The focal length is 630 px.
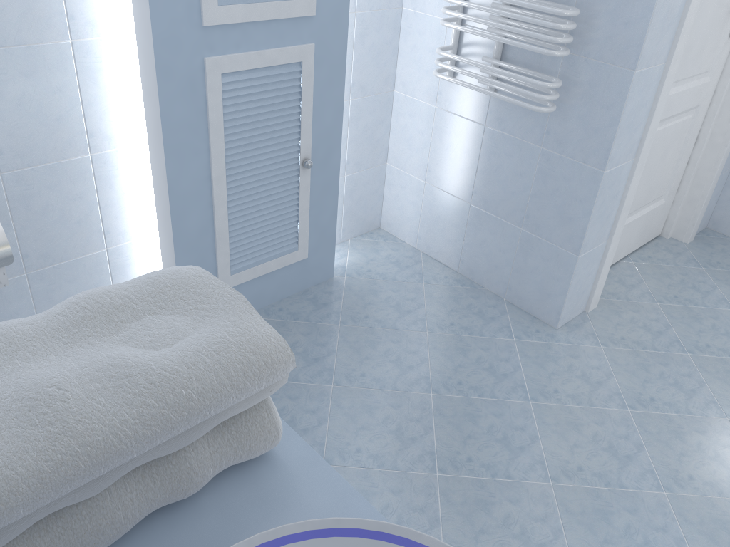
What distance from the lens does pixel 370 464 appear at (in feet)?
6.06

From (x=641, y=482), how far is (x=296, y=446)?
1.53 meters

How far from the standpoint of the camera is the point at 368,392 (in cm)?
210

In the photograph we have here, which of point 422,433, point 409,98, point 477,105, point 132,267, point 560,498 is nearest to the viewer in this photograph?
point 560,498

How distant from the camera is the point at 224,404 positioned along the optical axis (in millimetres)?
581

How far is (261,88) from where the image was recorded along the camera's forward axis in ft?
6.52

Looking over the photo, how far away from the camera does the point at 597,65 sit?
2013 millimetres

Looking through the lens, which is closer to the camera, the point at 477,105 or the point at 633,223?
the point at 477,105

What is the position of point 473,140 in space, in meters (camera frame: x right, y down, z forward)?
(0.42, -0.52, 2.47)

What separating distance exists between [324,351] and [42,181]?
1.05 m

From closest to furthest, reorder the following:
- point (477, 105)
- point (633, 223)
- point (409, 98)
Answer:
1. point (477, 105)
2. point (409, 98)
3. point (633, 223)

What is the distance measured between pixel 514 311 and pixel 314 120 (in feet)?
3.59

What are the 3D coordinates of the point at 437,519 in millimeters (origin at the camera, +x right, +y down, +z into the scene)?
(195, 665, 1706)

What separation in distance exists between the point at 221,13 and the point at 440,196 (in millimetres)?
1244

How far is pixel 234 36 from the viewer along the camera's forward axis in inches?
72.6

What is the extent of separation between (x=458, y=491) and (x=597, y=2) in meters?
1.53

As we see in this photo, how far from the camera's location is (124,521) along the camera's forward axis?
0.56 meters

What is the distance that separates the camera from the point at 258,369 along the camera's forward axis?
602 millimetres

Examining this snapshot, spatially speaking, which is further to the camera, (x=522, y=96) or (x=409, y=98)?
(x=409, y=98)

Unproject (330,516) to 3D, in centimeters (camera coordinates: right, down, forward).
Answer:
(-3, 24, 63)

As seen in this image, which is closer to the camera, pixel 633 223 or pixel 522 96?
pixel 522 96

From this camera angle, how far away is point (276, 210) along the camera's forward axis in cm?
227

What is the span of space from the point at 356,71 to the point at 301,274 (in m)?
0.83
